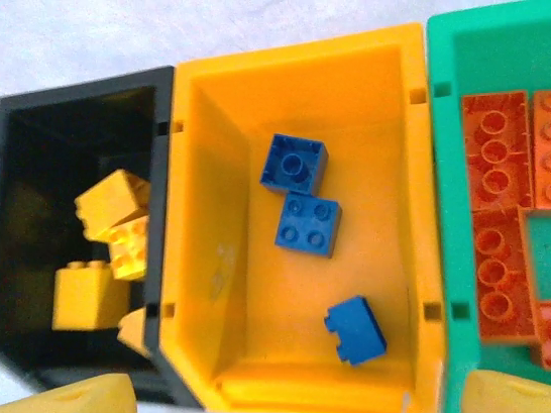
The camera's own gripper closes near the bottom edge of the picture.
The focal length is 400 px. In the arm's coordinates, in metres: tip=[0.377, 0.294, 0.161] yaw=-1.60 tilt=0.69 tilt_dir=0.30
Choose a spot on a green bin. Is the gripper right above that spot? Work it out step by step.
Green bin: at (477, 50)
Where the gripper would land: (354, 354)
Error right in the image ≈ 0.064 m
Error up in the image ≈ 0.133 m
Image right, in the arm's axes = (cos(yaw), sin(yaw)) = (cos(-1.60), sin(-1.60)) = (-0.029, -1.000)
Image up, in the arm's axes = (-sin(yaw), cos(yaw)) = (1.000, -0.029)
Move = error right * image right + error up * image up = 0.064 * (-0.029, -1.000) + 0.133 * (1.000, -0.029) = (0.131, -0.068) m
Target = tip + move = (0.377, 0.294) + (0.131, -0.068) = (0.508, 0.226) m
Length of the move = sqrt(0.131^2 + (-0.068)^2) = 0.148 m
Lined up (within 0.02 m)? 0.148 >= 0.02, so no
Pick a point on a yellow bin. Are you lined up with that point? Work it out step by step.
Yellow bin: at (207, 202)
Where the gripper would land: (354, 354)
Error right in the image ≈ -0.069 m
Error up in the image ≈ 0.077 m
Image right, in the arm's axes = (cos(yaw), sin(yaw)) = (cos(-1.60), sin(-1.60)) = (-0.029, -1.000)
Image up, in the arm's axes = (-sin(yaw), cos(yaw)) = (1.000, -0.029)
Move = error right * image right + error up * image up = -0.069 * (-0.029, -1.000) + 0.077 * (1.000, -0.029) = (0.079, 0.067) m
Target = tip + move = (0.377, 0.294) + (0.079, 0.067) = (0.456, 0.361) m
Length of the move = sqrt(0.079^2 + 0.067^2) = 0.104 m
Lined up (within 0.02 m)? 0.104 >= 0.02, so no
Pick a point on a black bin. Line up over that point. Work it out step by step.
Black bin: at (74, 99)
Where the gripper would land: (354, 354)
Error right in the image ≈ -0.142 m
Error up in the image ≈ 0.137 m
Image right, in the arm's axes = (cos(yaw), sin(yaw)) = (cos(-1.60), sin(-1.60)) = (-0.029, -1.000)
Image up, in the arm's axes = (-sin(yaw), cos(yaw)) = (1.000, -0.029)
Move = error right * image right + error up * image up = -0.142 * (-0.029, -1.000) + 0.137 * (1.000, -0.029) = (0.141, 0.138) m
Target = tip + move = (0.377, 0.294) + (0.141, 0.138) = (0.518, 0.432) m
Length of the move = sqrt(0.141^2 + 0.138^2) = 0.197 m
Lined up before the move (within 0.02 m)? 0.197 >= 0.02, so no
